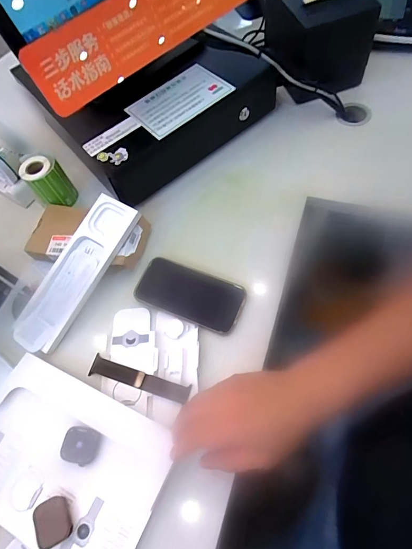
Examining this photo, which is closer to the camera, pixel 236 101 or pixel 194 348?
pixel 194 348

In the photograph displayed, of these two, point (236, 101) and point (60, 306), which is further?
point (236, 101)

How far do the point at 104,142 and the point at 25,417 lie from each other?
0.368 metres

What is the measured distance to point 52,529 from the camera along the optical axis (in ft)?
1.132

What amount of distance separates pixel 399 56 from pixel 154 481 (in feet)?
2.563

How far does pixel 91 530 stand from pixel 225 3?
26.40 inches

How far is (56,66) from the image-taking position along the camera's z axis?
391 mm

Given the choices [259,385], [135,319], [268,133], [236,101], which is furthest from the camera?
[268,133]

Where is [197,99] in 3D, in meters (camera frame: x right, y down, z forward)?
(-0.013, -0.253, 0.499)

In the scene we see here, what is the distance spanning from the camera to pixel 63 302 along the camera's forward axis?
468 mm

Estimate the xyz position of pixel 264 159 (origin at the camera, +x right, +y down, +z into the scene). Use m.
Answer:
(0.099, -0.194, 0.583)

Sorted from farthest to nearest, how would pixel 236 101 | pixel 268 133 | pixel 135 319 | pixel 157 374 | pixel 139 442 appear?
1. pixel 268 133
2. pixel 236 101
3. pixel 135 319
4. pixel 157 374
5. pixel 139 442

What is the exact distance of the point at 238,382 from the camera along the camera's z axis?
13.44 inches

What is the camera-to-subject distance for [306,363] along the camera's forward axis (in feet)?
1.128

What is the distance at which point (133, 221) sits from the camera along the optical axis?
473 mm

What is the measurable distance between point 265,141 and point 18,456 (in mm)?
565

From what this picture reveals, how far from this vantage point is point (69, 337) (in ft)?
1.507

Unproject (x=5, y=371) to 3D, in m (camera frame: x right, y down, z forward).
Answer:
(-0.252, 0.122, 0.434)

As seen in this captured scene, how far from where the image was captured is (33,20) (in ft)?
1.227

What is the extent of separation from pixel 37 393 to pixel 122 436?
0.118 m

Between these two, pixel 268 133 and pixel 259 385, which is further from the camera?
pixel 268 133

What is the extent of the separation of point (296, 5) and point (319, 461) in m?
0.668

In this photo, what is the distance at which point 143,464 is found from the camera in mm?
372
